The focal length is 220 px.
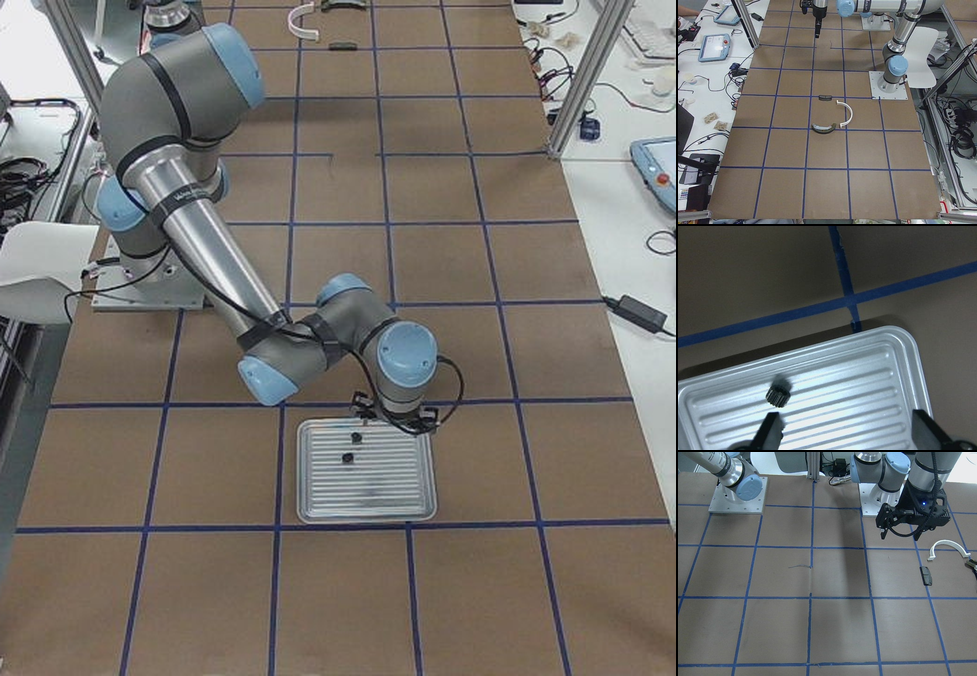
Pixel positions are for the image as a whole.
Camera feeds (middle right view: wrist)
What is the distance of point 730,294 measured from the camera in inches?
8.43

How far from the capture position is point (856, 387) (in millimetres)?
224

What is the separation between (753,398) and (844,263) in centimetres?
16.5

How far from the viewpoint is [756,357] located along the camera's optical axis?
22.1 cm

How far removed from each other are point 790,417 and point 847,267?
164 mm

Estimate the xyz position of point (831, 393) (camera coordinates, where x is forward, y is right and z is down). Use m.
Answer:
(0.224, 0.004, 0.056)

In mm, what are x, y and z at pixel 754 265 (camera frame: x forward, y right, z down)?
(212, -72, -72)

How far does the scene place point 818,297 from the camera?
216mm

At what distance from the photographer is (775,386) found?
0.221 m

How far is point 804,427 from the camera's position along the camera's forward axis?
8.96 inches

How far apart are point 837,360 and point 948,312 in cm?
12.3

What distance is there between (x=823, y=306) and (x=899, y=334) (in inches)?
3.13

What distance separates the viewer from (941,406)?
22.9 centimetres

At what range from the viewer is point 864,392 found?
0.224 meters

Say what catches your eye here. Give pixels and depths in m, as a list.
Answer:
- tray [907,348]: 0.213 m
- bearing gear [778,396]: 0.210 m

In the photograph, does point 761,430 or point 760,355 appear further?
point 760,355

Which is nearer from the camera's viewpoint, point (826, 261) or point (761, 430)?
point (761, 430)
